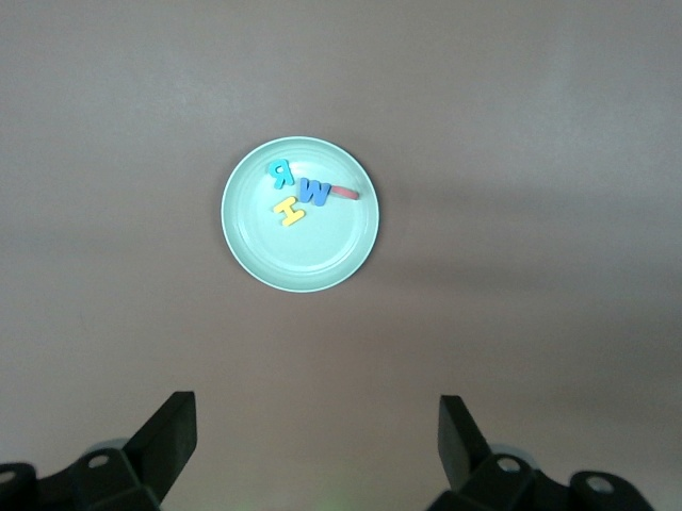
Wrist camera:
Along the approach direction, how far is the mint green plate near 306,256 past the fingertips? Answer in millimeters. Something like 396 mm.
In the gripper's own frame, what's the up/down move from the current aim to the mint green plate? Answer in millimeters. Looks like 33 mm up.
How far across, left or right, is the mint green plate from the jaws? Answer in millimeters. Approximately 41 mm left.
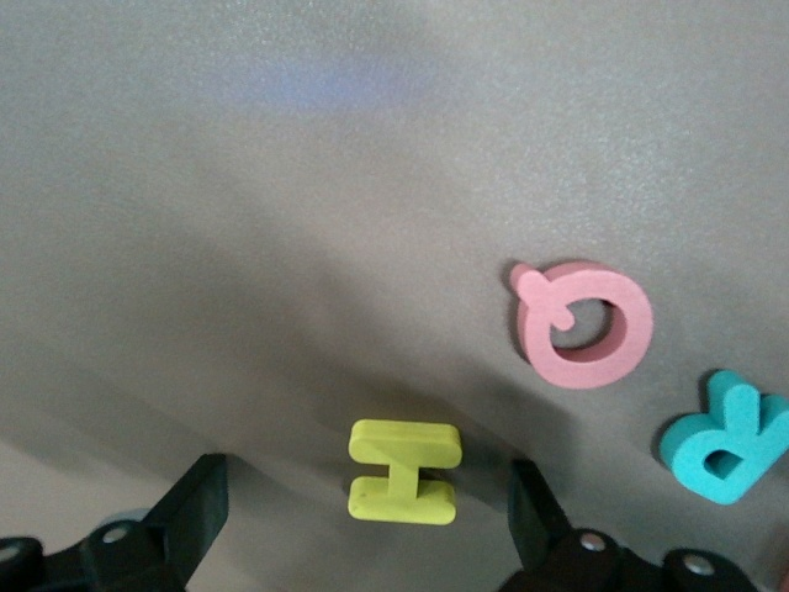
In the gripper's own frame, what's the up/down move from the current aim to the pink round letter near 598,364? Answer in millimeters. Looks like 50 mm up.
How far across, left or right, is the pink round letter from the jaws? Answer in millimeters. Approximately 62 mm right.
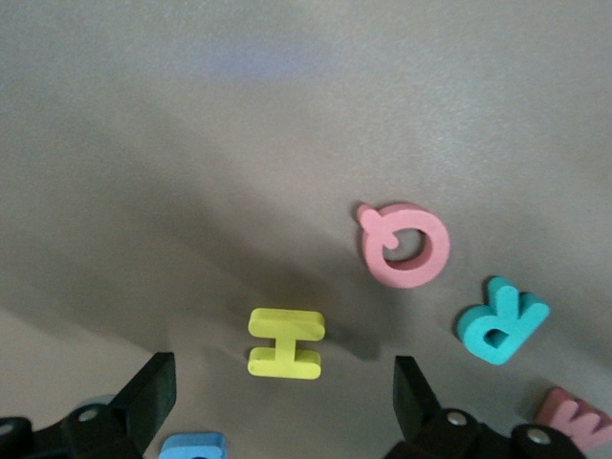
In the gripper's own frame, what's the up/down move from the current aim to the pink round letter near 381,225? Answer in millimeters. Looks like 68 mm up.
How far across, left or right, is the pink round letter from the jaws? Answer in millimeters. Approximately 37 mm right.
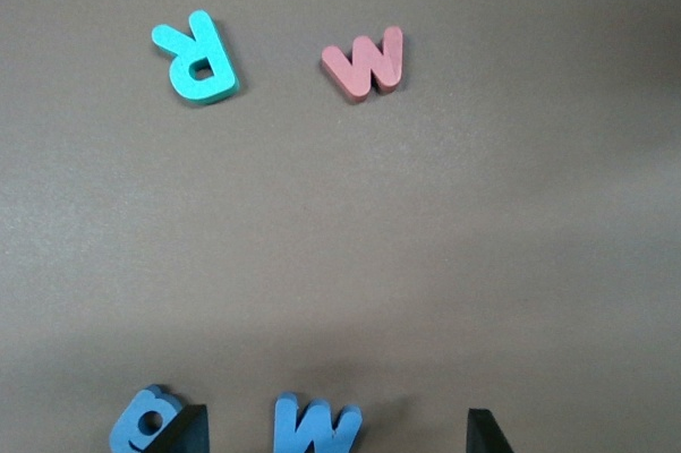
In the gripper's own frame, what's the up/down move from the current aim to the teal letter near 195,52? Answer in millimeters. Looks like 147 mm up.
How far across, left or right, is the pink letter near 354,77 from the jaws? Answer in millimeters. Approximately 5 mm right.
